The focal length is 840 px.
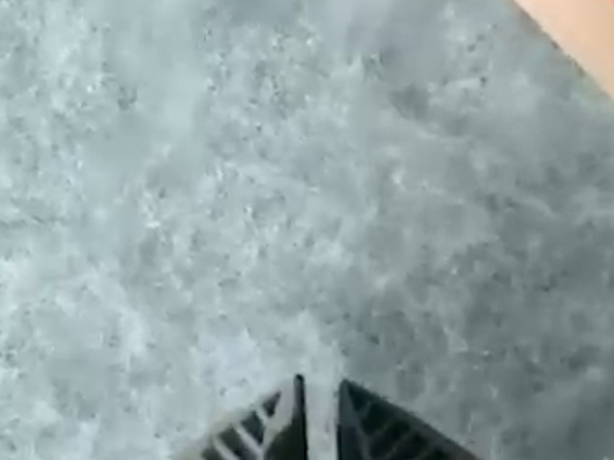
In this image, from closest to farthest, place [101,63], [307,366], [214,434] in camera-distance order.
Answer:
1. [214,434]
2. [307,366]
3. [101,63]

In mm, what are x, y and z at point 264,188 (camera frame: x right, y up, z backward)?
(-7, 7, -137)

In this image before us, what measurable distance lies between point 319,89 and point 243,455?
2.32 inches

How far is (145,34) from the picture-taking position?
0.487 ft

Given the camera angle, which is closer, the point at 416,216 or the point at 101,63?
the point at 416,216

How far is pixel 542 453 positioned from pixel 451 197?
3.9 cm

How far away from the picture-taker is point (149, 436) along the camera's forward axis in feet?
0.460

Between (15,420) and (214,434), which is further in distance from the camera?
(15,420)

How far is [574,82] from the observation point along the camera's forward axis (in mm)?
120

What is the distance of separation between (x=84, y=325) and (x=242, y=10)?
0.059 metres

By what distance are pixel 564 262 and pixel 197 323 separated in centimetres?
6.0

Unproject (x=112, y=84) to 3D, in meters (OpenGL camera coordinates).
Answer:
(-0.033, 0.025, -0.150)

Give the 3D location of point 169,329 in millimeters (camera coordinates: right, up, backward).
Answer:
(-23, -17, -141)

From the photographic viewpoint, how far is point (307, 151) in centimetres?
13.5

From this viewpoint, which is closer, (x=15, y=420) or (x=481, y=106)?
(x=481, y=106)

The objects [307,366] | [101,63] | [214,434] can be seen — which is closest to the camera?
[214,434]

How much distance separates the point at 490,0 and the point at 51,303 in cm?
8.9

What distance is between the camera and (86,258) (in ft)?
0.486

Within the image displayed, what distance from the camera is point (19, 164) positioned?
0.155m

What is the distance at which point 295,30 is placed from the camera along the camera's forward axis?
138mm

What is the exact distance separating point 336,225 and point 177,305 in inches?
1.20

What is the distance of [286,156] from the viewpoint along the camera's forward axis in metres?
0.136

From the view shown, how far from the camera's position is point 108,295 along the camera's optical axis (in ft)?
0.479
